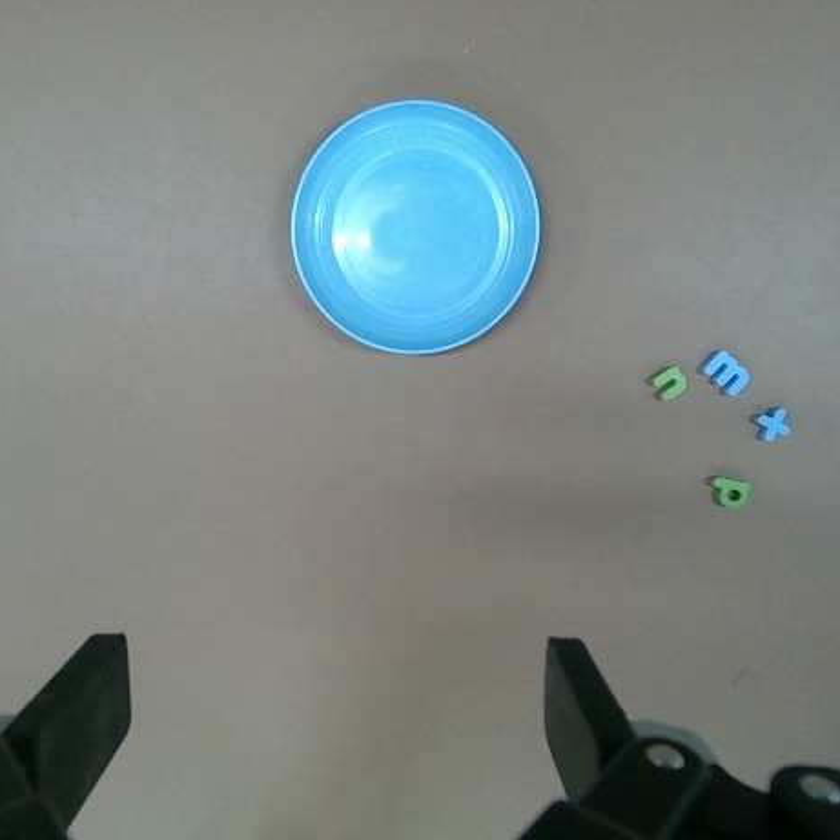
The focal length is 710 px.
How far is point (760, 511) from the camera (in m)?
0.62
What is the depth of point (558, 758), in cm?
13.7
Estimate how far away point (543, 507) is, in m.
0.62
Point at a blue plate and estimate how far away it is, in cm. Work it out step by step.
Location: (414, 221)
Edges: (415, 101), (415, 352)
Span in the image = 352 - 101 = 251 px
True span ≈ 19.9 cm
Depth = focal length × true span / span in the image = 710 × 19.9 / 251 = 56.3 cm
